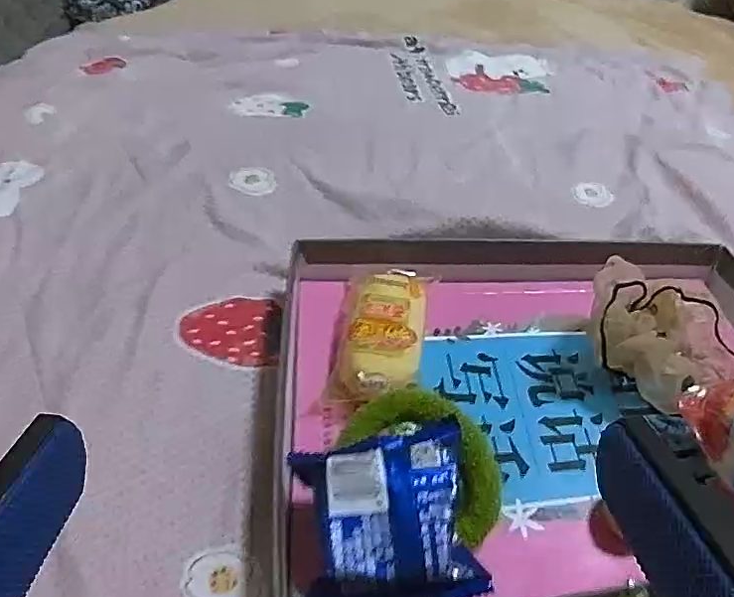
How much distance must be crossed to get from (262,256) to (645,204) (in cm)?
30.9

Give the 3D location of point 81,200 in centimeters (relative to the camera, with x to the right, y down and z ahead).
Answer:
(-21.7, -7.2, 42.8)

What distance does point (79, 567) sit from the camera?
222 millimetres

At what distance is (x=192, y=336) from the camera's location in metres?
0.34

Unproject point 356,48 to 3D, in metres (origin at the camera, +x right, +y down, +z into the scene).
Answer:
(-0.013, -0.314, 0.730)

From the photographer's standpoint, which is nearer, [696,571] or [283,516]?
[696,571]

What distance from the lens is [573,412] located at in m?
0.31

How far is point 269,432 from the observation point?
0.973 feet

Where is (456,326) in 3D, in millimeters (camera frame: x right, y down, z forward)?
(53, 17, 361)

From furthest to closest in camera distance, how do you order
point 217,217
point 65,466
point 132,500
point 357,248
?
1. point 217,217
2. point 357,248
3. point 132,500
4. point 65,466

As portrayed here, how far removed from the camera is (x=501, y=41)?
2.791 ft

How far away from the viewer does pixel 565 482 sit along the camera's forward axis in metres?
0.28

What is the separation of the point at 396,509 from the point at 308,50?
0.64 meters

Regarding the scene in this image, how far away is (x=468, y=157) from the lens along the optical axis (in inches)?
20.08

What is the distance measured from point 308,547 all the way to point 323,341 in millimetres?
127

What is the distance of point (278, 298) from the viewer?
14.57 inches

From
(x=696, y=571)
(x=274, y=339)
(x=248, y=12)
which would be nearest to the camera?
(x=696, y=571)

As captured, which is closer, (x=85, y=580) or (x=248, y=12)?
(x=85, y=580)

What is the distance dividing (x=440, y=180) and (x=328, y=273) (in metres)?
0.15

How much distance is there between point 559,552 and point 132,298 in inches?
10.86

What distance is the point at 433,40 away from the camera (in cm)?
77.3

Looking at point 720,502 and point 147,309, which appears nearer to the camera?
point 720,502

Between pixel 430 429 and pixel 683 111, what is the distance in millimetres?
611
